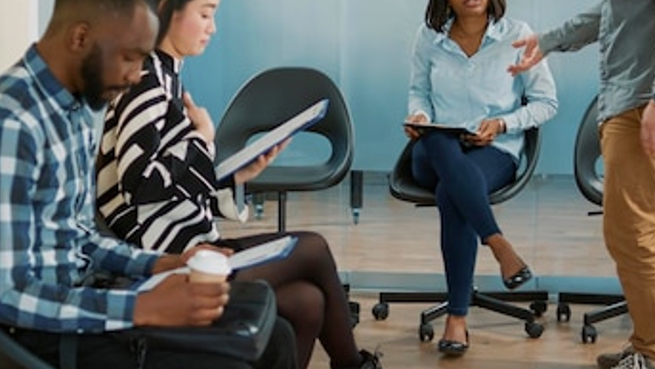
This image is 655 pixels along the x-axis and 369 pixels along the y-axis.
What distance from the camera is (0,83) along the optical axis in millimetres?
3123

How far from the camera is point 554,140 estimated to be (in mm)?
6421

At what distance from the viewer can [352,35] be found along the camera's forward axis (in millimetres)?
6511

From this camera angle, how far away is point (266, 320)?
3.20 metres

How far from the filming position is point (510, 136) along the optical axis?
586 centimetres

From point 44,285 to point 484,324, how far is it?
3187mm

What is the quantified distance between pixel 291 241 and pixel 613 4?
1.85 meters

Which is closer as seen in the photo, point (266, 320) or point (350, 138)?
point (266, 320)

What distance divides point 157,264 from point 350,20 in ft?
10.3

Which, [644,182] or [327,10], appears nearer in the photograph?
[644,182]

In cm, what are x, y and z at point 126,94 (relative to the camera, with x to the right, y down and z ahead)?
(-45, -20, 377)

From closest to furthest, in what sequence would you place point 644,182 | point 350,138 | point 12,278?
point 12,278
point 644,182
point 350,138

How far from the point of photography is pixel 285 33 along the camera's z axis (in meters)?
6.54

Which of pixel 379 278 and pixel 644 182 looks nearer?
pixel 644 182

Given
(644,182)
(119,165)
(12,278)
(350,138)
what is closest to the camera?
(12,278)

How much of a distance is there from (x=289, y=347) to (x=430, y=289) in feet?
10.1

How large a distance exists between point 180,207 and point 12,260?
2.74ft

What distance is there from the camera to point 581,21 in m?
5.32

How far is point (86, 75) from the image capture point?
3.15m

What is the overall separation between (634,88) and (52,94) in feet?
7.47

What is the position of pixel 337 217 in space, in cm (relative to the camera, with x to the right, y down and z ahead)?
(4, 13, 661)

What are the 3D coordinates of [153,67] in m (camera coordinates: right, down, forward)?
(-0.39, -0.26, 3.80)

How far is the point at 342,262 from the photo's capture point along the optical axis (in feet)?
21.5
